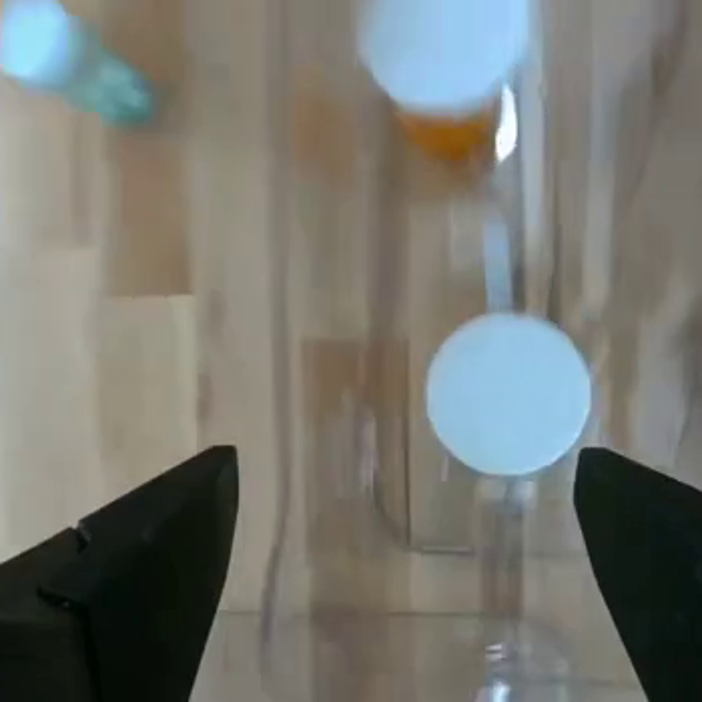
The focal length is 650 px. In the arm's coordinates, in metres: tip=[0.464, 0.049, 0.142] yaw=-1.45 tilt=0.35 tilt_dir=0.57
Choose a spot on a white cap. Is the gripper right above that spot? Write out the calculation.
White cap: pixel (510, 388)
Spot straight below the gripper: (439, 427)
Gap right in the image ≈ 0.018 m
Gap up in the image ≈ 0.011 m
Image right, in the arm's axes = (cos(yaw), sin(yaw)) = (cos(-1.45), sin(-1.45)) = (0.121, -0.993)
Image up, in the arm's axes = (-sin(yaw), cos(yaw)) = (0.993, 0.121)
Move = gap right × image right + gap up × image up = 0.018 × (0.121, -0.993) + 0.011 × (0.993, 0.121) = (0.013, -0.017) m
Goal = tip + move = (0.464, 0.049) + (0.013, -0.017) = (0.477, 0.032) m
Length of the move = √(0.013² + (-0.017)²) = 0.021 m
Lined up (within 0.02 m)? 0.021 ≥ 0.02, so no
